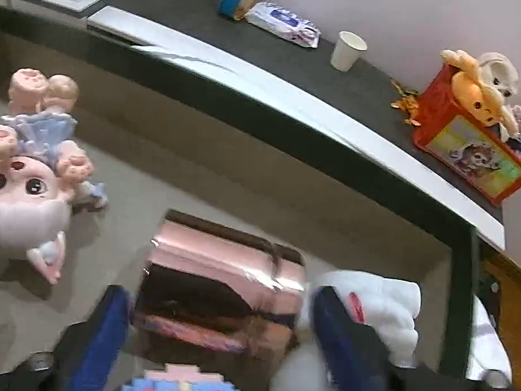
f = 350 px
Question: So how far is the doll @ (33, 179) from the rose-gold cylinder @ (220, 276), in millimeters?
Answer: ~78 mm

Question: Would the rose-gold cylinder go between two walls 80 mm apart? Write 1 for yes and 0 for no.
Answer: 1

